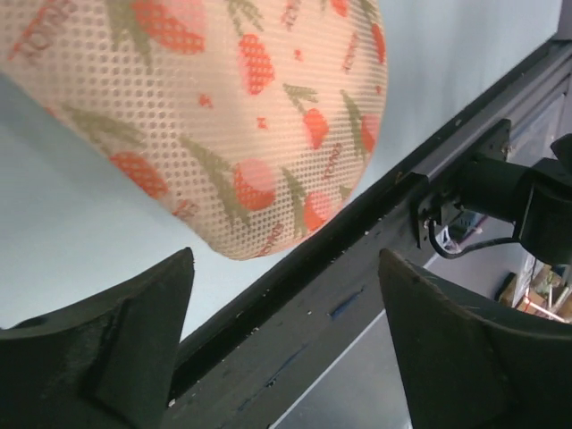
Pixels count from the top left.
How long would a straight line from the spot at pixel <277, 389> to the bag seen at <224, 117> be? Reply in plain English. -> The Euclidean distance from the spot at pixel <277, 389> to the bag seen at <224, 117> measures 261 mm.
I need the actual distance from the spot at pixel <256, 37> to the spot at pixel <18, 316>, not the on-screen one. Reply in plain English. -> Measured in 3D, the distance from the spot at pixel <256, 37> to the spot at pixel <18, 316> is 168 mm.
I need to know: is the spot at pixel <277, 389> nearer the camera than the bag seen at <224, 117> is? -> no
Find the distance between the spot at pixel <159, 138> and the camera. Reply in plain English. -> The distance between the lens and the spot at pixel <159, 138> is 130 mm.
